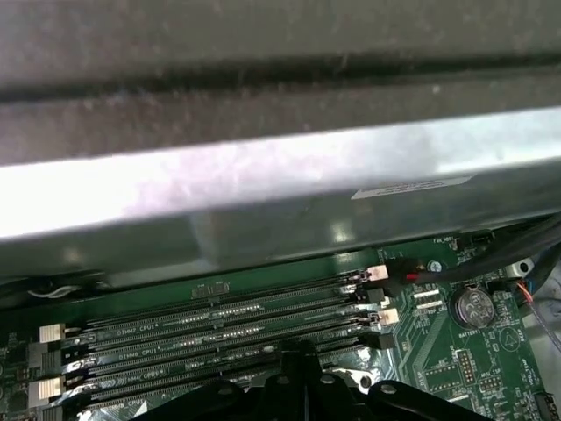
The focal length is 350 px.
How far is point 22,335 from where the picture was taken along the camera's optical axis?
0.150 m

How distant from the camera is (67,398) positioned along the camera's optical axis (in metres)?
0.138

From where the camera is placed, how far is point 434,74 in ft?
0.104

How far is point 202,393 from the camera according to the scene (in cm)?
9.0

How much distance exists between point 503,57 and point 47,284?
0.154 m

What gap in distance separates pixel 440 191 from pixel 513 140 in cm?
6.5

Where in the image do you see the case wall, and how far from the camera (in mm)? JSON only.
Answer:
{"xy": [263, 175], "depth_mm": 28}

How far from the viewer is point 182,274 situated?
165 millimetres

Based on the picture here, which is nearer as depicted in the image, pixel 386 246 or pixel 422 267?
pixel 422 267

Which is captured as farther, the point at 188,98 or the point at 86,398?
the point at 86,398

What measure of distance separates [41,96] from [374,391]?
10.0 centimetres

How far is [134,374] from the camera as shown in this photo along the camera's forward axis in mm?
151

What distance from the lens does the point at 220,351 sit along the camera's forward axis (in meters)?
0.159

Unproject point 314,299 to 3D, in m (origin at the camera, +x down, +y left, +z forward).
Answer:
(0.041, -0.016, 0.170)

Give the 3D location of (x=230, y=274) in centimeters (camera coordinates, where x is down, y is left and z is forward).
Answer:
(2.9, 2.4, 16.9)

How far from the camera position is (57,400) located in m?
0.137

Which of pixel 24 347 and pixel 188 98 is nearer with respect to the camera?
pixel 188 98

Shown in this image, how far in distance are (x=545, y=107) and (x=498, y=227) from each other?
19.2cm
